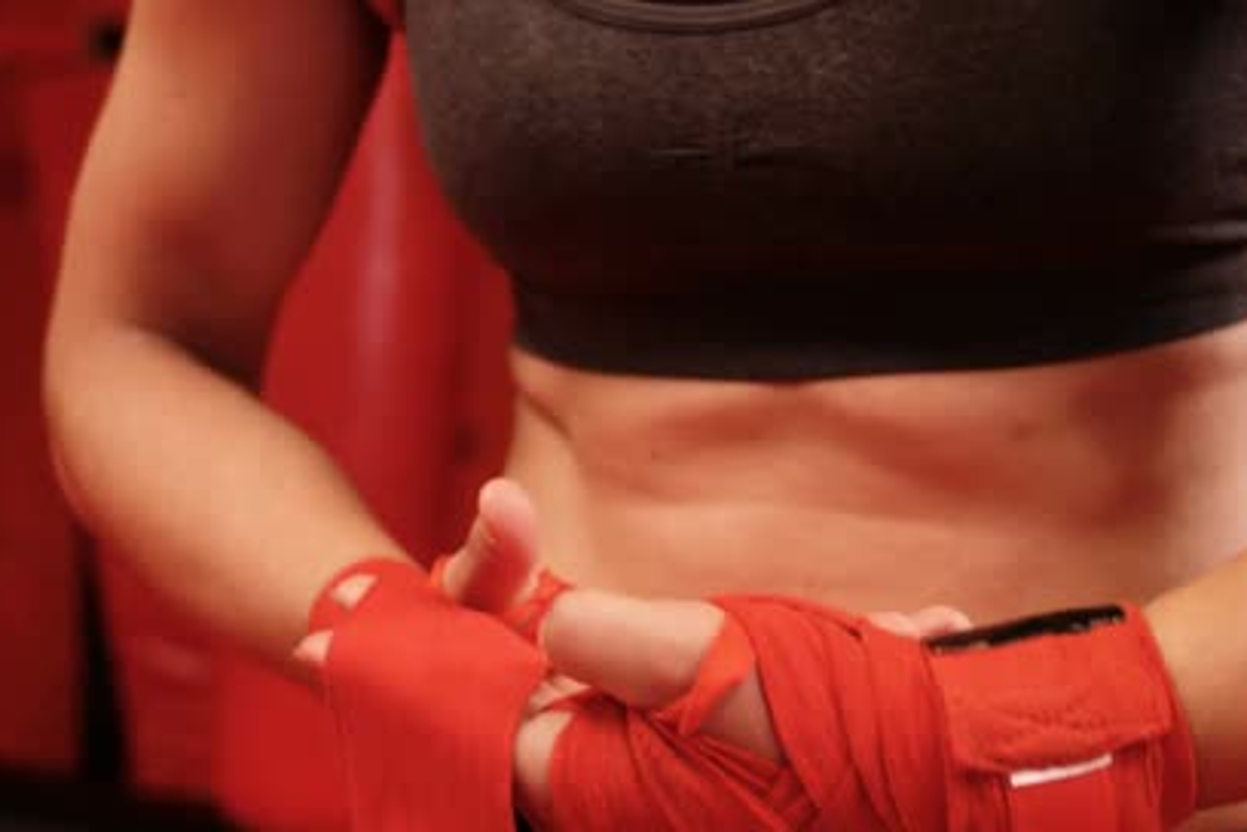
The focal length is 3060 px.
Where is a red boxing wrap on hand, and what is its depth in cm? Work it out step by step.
Pixel: (887, 769)
Endpoints: (551, 787), (1187, 750)
Apparent span = sqrt((1187 - 551)^2 + (787 - 750)^2) = 637 px
Physical span: about 18.0 cm
Distance = focal length * physical span / apparent span = 3060 * 18.0 / 637 = 86.5 cm
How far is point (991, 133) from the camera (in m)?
0.919
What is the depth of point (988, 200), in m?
0.926
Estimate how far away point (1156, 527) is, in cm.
99.0
